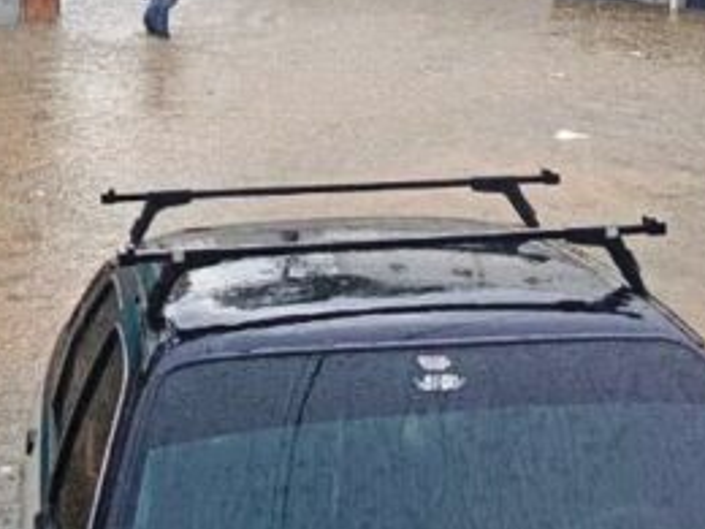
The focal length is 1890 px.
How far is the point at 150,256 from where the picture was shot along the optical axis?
13.6 feet

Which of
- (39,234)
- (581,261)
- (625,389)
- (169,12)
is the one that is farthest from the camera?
(169,12)

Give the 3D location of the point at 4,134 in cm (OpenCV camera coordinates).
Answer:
(-271, -102, 1455)

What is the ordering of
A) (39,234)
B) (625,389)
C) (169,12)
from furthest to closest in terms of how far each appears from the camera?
(169,12)
(39,234)
(625,389)

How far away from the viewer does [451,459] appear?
371 centimetres

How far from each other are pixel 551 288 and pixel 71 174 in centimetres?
905

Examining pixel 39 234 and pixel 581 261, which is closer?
pixel 581 261

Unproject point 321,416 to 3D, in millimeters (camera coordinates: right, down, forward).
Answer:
(-62, 300, 3745)

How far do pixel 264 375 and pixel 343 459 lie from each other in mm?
259

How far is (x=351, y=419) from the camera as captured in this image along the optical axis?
3.75m

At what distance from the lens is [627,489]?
3719mm

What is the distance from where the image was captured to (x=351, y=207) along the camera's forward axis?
11965 mm

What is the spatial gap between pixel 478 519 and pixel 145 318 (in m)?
0.93

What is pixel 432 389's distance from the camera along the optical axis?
3.81 m

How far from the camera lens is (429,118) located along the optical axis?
610 inches

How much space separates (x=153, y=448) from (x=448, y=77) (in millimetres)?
14576

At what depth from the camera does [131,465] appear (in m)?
3.66

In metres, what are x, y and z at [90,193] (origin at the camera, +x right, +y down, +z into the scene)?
(-1.71, -0.46, 12.26)

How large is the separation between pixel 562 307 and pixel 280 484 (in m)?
0.80

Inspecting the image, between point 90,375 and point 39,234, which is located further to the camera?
point 39,234

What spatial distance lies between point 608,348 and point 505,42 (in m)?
17.3

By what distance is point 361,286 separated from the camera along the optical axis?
4.20 m
